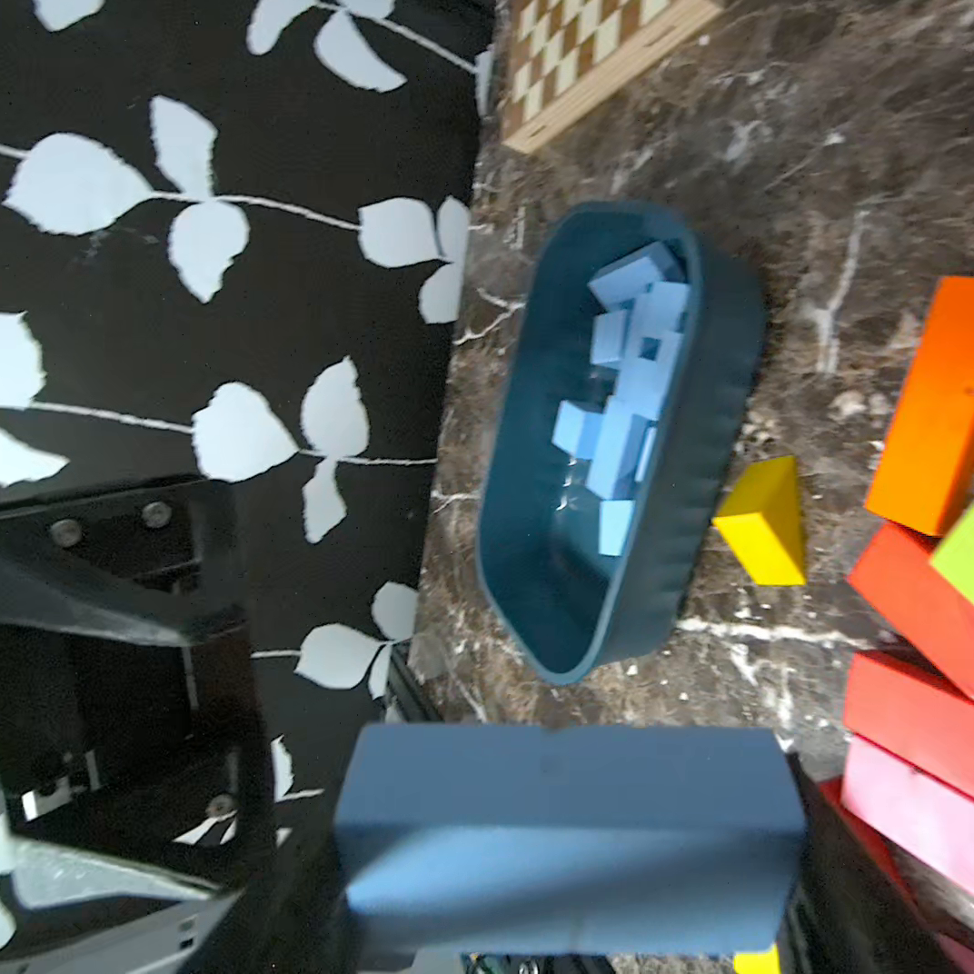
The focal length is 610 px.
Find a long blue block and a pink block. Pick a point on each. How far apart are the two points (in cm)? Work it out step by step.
Long blue block: at (517, 839), depth ≈ 7.7 cm
Pink block: at (965, 839), depth ≈ 20.8 cm
Difference in the image plane ≈ 16.4 cm
Depth difference = 20.8 − 7.7 = 13.1 cm
Distance = √(difference in the image plane² + depth difference²) = √(16.4² + 13.1²) = 21.0 cm
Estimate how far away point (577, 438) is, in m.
0.40
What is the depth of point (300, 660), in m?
0.71
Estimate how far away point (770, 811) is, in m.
0.08
